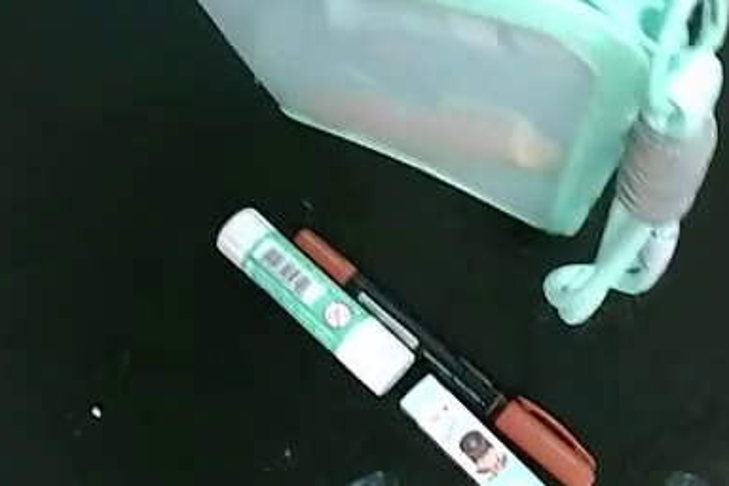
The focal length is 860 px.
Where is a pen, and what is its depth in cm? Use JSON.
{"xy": [519, 418], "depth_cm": 32.7}
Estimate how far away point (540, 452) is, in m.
0.33
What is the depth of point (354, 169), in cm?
35.1
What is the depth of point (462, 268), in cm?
34.4
